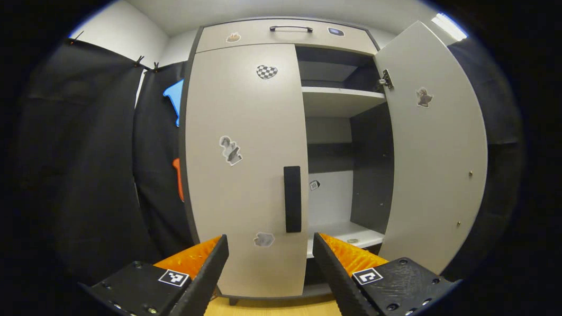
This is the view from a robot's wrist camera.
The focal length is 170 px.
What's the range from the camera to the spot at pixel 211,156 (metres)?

0.307 m

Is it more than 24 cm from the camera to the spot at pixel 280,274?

yes

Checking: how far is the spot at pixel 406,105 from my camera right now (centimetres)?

28.0 cm

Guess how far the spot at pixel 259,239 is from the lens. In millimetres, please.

318 mm

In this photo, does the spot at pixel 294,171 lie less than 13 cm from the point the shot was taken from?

no

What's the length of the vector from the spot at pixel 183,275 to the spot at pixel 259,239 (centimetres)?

28.7 cm

